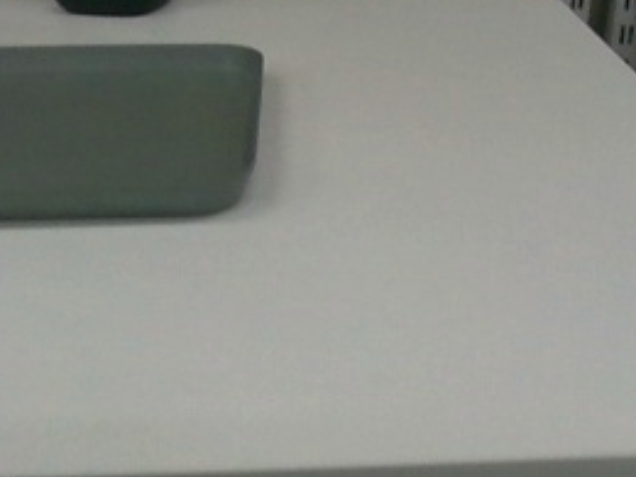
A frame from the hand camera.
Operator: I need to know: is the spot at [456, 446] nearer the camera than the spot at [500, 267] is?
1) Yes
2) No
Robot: 1)
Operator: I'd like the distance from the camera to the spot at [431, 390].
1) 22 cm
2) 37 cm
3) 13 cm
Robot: 2)
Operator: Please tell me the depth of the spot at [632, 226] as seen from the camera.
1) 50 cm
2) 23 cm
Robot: 1)
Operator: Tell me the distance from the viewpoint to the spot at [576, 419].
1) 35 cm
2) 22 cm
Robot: 1)
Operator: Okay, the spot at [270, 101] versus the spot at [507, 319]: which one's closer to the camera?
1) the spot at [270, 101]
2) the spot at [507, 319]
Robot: 2)
